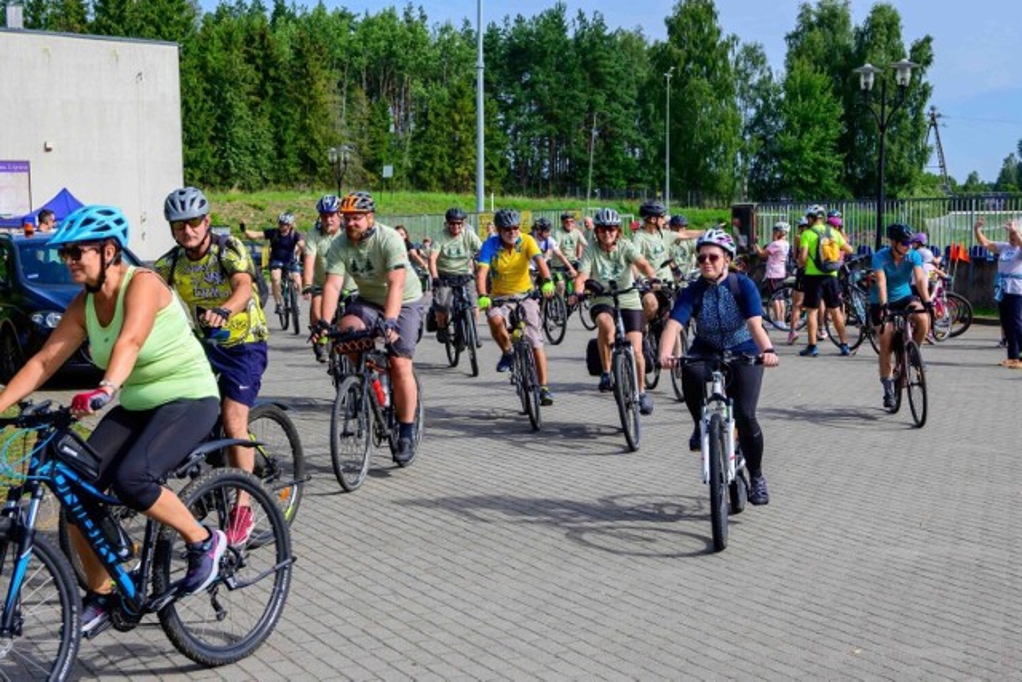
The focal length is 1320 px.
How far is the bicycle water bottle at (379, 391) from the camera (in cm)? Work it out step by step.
Opposite edges: (374, 378), (385, 406)
Physical span ~ 20.5 cm
Span in the image = sqrt((385 - 374)**2 + (406 - 378)**2) = 30 px
Depth = focal length * physical span / span in the image = 1320 * 20.5 / 30 = 902.0 cm
